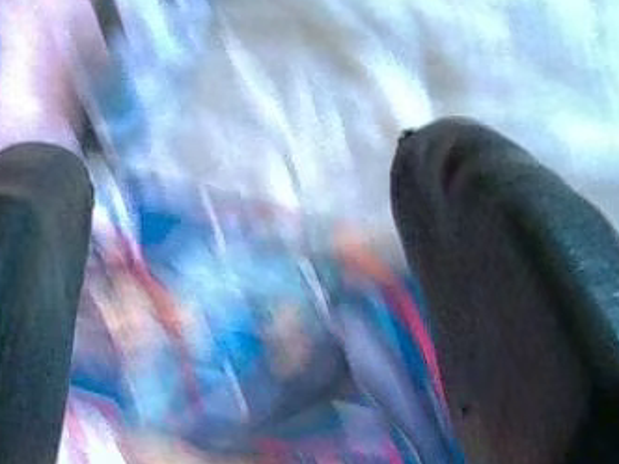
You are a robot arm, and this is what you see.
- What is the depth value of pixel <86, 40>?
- 0.326 m, roughly.
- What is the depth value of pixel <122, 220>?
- 0.312 m, roughly.
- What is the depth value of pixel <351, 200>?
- 0.335 m, roughly.
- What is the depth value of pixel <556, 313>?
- 0.064 m, roughly.
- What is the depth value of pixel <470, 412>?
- 0.082 m, roughly.
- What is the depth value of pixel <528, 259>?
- 0.068 m, roughly.
